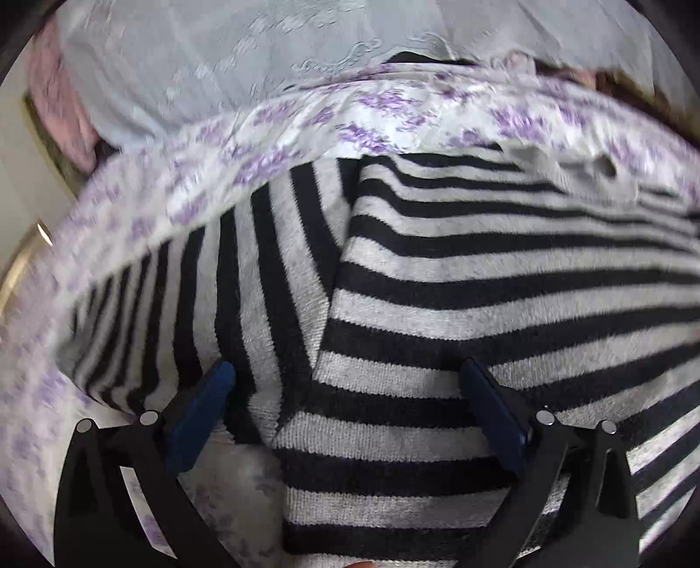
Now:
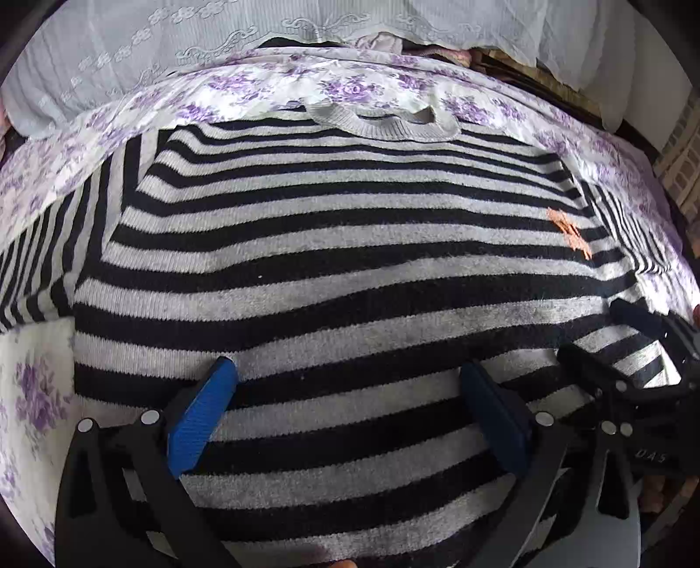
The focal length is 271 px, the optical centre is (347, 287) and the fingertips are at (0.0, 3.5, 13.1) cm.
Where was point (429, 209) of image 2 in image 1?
[661, 308]
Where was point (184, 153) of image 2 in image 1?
[390, 199]
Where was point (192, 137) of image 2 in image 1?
[391, 175]
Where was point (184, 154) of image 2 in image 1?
[391, 202]
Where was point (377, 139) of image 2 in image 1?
[586, 199]
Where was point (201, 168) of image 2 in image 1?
[419, 225]
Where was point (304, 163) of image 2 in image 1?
[545, 235]
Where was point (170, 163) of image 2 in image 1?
[382, 217]
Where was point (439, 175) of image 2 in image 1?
[653, 258]
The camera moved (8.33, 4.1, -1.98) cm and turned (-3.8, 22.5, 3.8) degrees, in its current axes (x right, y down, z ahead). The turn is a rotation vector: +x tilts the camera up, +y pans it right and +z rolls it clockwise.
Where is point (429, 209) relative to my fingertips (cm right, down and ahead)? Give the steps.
Match in image 1: (661, 308)
Lens distortion: too large to triangulate
Depth ~ 14.7 cm
Right of the camera ~ 4.8 cm
Down from the camera ~ -4.5 cm
From the fingertips = (right, down, depth) - fingertips = (4.8, -4.5, 14.7) - (0.0, 3.5, 13.1) = (4.8, -8.0, 1.6) cm
Is that point where the fingertips would close? no
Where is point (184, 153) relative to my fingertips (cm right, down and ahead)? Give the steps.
Match in image 1: (390, 199)
Lens distortion: too large to triangulate
Depth ~ 15.2 cm
Right of the camera ~ -11.8 cm
Down from the camera ~ -9.8 cm
From the fingertips = (right, down, depth) - fingertips = (-11.8, -9.8, 15.2) - (0.0, 3.5, 13.1) = (-11.8, -13.3, 2.1) cm
Is that point where the fingertips would close? no
